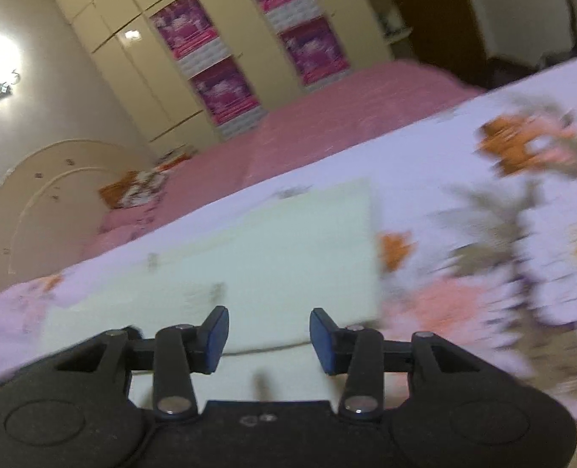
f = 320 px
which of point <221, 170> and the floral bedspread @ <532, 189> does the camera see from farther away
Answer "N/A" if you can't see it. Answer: point <221, 170>
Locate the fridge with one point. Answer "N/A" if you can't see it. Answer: N/A
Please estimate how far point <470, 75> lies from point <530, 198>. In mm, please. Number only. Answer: 2931
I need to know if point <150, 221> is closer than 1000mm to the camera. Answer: No.
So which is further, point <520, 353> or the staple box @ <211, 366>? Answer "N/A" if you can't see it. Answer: N/A
